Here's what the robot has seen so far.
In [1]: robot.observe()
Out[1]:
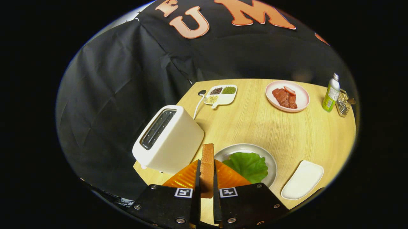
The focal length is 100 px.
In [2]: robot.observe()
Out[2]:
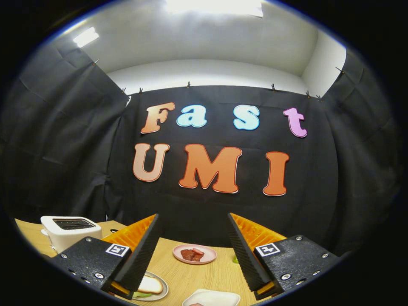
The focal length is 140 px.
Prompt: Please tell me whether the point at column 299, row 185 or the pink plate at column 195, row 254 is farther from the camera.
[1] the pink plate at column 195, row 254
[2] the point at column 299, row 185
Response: [2]

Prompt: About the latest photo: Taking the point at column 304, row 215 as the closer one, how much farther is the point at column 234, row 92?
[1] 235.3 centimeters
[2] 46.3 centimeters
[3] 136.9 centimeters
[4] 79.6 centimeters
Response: [2]

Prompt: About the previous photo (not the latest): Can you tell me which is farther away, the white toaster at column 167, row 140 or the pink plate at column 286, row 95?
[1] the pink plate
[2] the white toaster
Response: [1]

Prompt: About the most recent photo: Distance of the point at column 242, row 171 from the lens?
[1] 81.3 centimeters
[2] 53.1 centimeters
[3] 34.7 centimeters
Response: [1]

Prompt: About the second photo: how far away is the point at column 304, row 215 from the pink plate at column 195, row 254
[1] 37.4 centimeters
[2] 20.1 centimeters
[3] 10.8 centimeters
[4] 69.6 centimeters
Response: [4]

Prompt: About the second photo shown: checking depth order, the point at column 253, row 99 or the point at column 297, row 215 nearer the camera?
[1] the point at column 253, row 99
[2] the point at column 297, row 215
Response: [2]

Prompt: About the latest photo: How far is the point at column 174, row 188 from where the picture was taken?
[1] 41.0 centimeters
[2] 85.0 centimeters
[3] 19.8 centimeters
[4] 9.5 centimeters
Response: [2]

